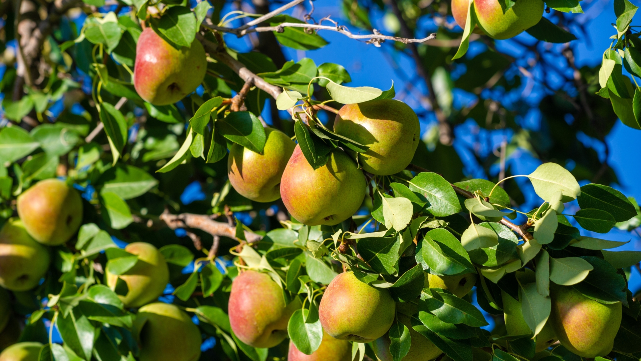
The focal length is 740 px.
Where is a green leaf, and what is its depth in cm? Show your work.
Position in the image: (606, 201)
Edge pixels: (581, 191), (636, 213)
Size in pixels = √((636 − 581)² + (213 − 191)²) = 59 px
Real size ≈ 4.8 cm
Distance = focal length × real size ÷ size in pixels = 740 × 4.8 ÷ 59 = 60.2 cm
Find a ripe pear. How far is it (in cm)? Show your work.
Position in the image: (381, 133)
Edge pixels: (343, 106), (413, 156)
Size in pixels = √((413 − 343)² + (156 − 106)²) = 86 px
Real size ≈ 7.0 cm
Distance = focal length × real size ÷ size in pixels = 740 × 7.0 ÷ 86 = 60.2 cm
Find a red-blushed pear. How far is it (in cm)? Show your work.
Position in the image: (322, 189)
Edge pixels: (280, 189), (365, 188)
Size in pixels = √((365 − 280)² + (189 − 188)²) = 85 px
Real size ≈ 6.8 cm
Distance = focal length × real size ÷ size in pixels = 740 × 6.8 ÷ 85 = 59.2 cm
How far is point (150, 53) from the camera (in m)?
0.723
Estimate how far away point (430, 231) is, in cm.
58.0
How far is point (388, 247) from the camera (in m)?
0.581
